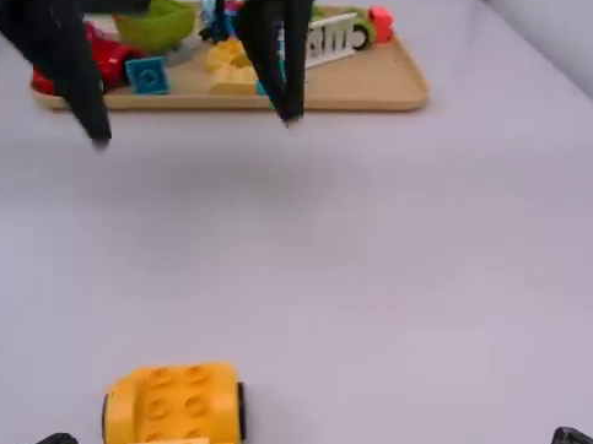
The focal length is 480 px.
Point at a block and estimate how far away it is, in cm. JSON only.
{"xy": [145, 72], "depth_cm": 43.5}
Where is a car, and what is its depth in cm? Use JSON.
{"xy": [109, 54], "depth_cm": 44.5}
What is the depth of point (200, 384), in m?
0.219
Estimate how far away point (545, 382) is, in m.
0.264
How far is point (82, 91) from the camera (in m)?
0.185
